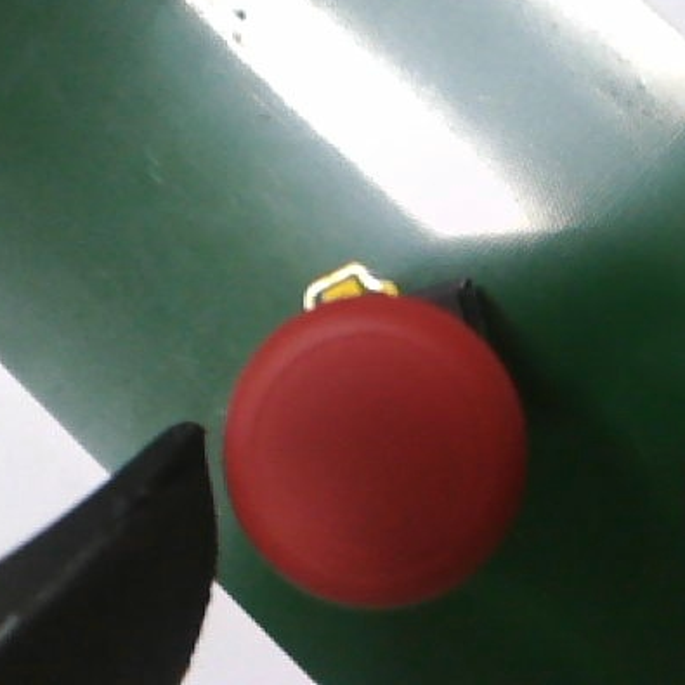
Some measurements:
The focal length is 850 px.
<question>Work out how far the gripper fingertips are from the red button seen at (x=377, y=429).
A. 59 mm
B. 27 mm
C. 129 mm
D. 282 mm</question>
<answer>B</answer>
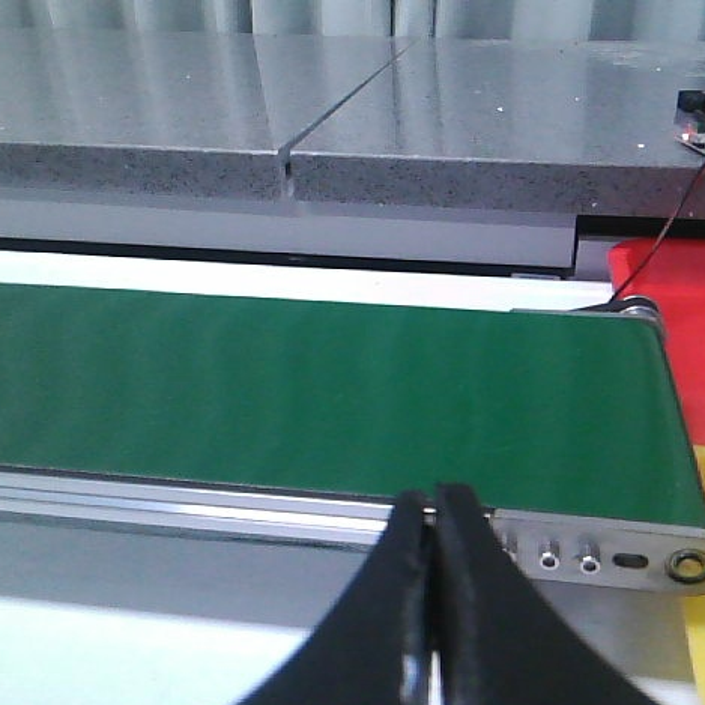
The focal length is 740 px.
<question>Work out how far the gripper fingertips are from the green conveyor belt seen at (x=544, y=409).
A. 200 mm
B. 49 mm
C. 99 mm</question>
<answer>A</answer>
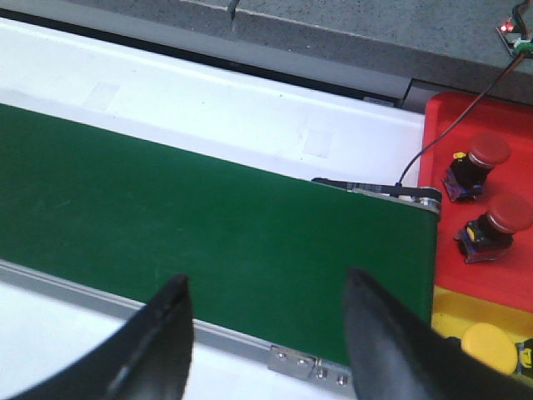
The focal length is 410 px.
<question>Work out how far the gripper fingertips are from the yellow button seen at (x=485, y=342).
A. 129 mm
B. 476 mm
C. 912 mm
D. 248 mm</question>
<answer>D</answer>
